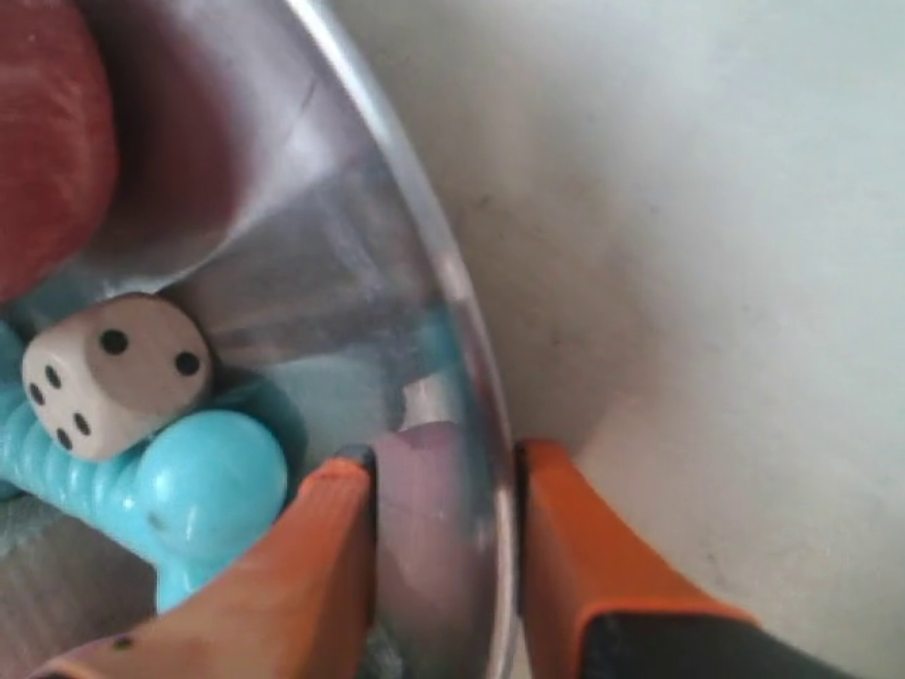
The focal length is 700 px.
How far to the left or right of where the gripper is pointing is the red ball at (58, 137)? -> left: 2.4 in
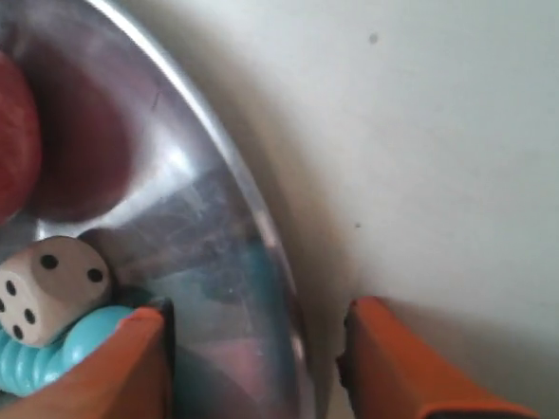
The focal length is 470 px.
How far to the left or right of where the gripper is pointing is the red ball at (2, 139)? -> left: 3.0 in
